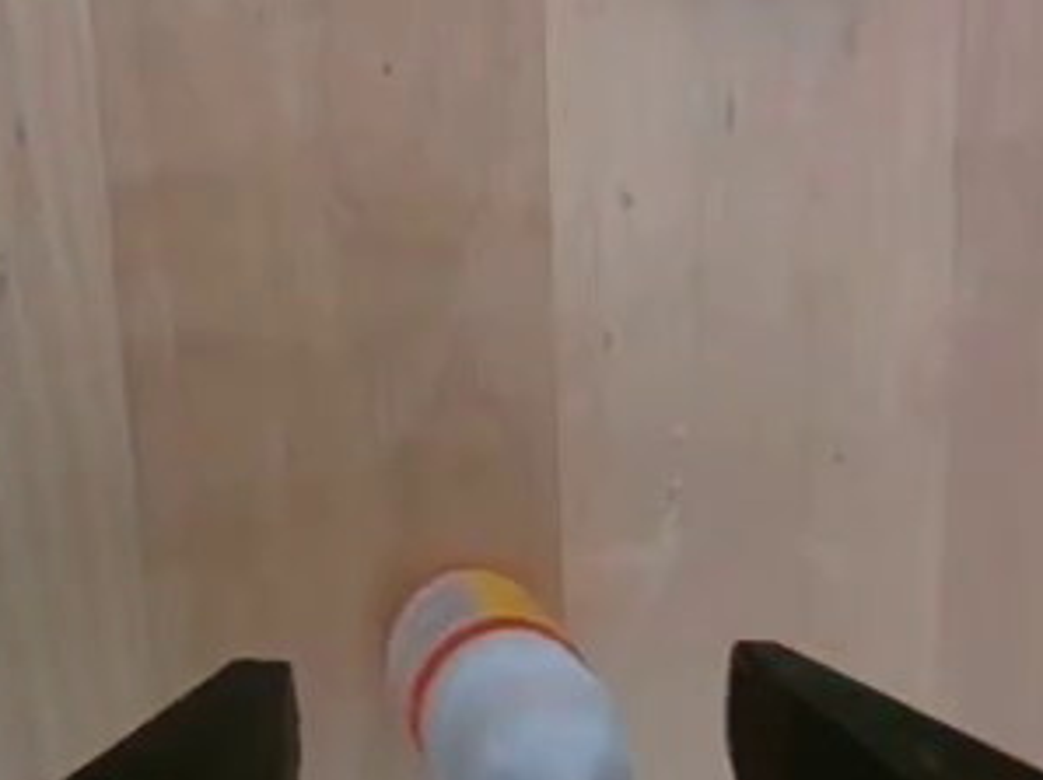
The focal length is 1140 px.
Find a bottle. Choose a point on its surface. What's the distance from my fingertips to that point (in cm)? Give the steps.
Where the fingertips would meet: pixel (517, 683), depth: about 10.9 cm
Bottle: pixel (509, 708), depth: about 10.4 cm
Ahead = object depth - fingertip depth = 10.4 - 10.9 = -0.5 cm
Right of the fingertips: about -0.1 cm
Down from the fingertips: about 0.2 cm
Total distance = sqrt(ahead^2 + right^2 + down^2) = sqrt((-0.5)^2 + (-0.1)^2 + 0.2^2) = 0.5 cm
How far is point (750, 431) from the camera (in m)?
0.135
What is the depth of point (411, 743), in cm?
13.7
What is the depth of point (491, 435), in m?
0.131
